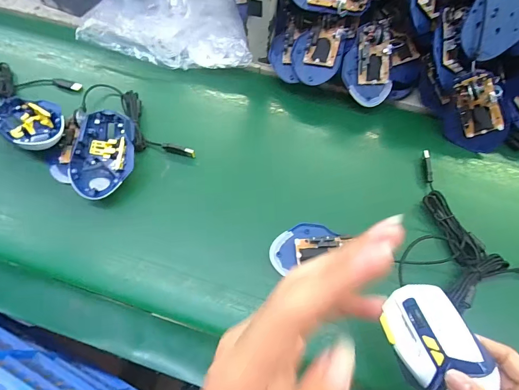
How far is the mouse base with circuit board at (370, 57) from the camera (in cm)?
48.0
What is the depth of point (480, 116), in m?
0.444
